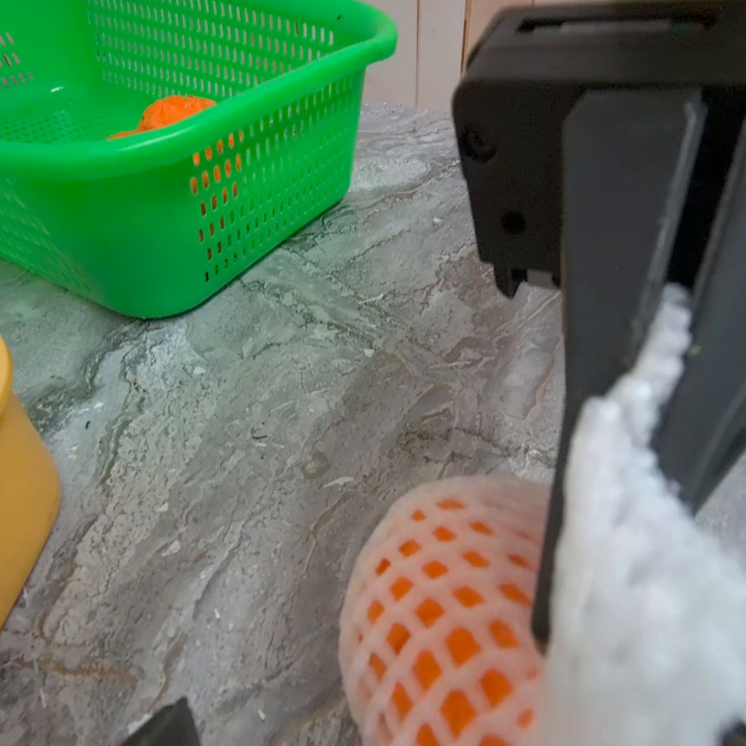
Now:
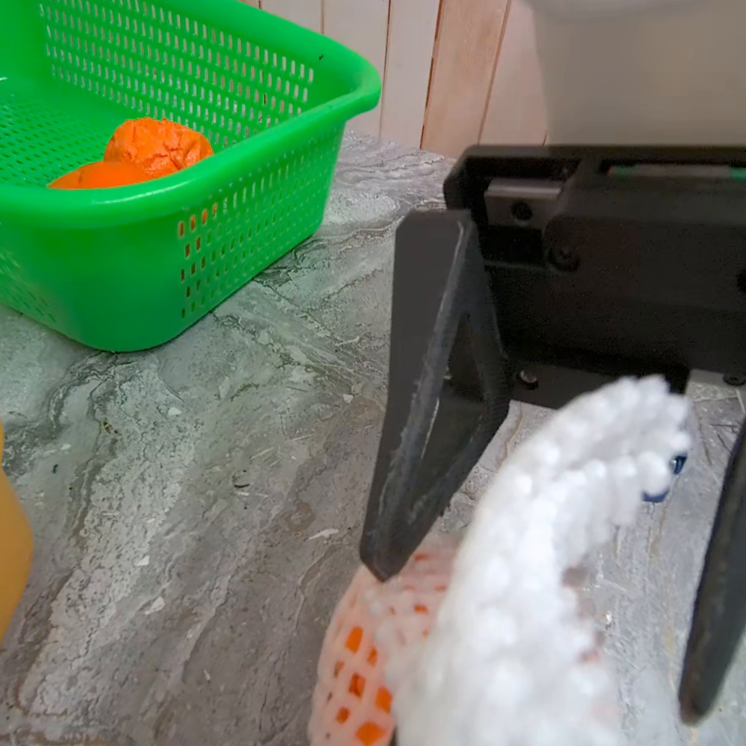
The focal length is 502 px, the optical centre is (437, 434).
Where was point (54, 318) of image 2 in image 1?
[88, 286]
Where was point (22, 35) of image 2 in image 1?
[74, 43]
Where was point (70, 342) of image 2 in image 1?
[107, 312]
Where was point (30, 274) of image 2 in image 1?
[59, 241]
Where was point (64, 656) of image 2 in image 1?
[85, 593]
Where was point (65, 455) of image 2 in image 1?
[97, 412]
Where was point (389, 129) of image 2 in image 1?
[423, 98]
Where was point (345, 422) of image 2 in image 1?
[365, 375]
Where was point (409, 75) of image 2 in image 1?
[441, 40]
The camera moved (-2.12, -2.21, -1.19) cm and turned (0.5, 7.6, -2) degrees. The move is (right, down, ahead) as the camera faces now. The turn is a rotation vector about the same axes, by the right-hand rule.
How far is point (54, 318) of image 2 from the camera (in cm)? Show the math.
In image 1: (88, 286)
Lens distortion: small, but non-square pixels can throw off triangulation
Estimated depth ~ 23.8 cm
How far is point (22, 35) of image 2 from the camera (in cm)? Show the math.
In image 1: (74, 43)
Lens distortion: small, but non-square pixels can throw off triangulation
Estimated depth ~ 38.6 cm
